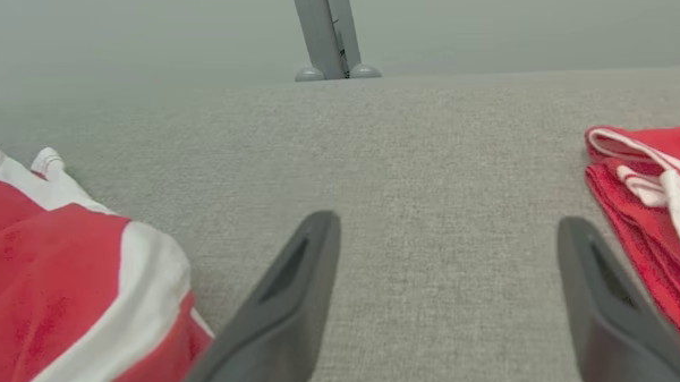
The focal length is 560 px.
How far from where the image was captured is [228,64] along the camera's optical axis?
0.74 m

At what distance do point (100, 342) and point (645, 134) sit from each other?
224 mm

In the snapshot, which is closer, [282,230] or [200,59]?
[282,230]

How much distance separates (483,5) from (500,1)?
0.02 meters

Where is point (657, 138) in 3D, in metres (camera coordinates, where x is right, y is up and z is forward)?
(0.141, 0.024, 0.228)

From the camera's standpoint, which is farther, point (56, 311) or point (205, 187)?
point (205, 187)

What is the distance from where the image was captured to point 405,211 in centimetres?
25.3

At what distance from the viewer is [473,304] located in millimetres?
202

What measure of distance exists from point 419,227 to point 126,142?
0.21 meters

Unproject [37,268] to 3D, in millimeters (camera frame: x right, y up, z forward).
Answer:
(-90, -23, 187)

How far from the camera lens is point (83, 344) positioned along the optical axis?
144mm

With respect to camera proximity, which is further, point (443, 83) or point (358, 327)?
point (443, 83)

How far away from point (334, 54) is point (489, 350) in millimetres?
564

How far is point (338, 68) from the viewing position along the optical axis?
2.337 feet

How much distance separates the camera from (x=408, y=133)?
313 mm

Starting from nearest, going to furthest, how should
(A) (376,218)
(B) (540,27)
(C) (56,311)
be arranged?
(C) (56,311)
(A) (376,218)
(B) (540,27)

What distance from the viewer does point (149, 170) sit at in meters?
0.33

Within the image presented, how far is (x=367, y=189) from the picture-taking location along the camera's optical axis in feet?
0.89

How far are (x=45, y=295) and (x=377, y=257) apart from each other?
0.370 feet

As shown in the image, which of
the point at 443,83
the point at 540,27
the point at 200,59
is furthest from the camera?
the point at 200,59

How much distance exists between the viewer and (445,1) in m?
0.62

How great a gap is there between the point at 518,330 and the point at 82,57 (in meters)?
0.75

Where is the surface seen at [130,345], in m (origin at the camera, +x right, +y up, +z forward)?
(-0.051, -0.039, 0.151)
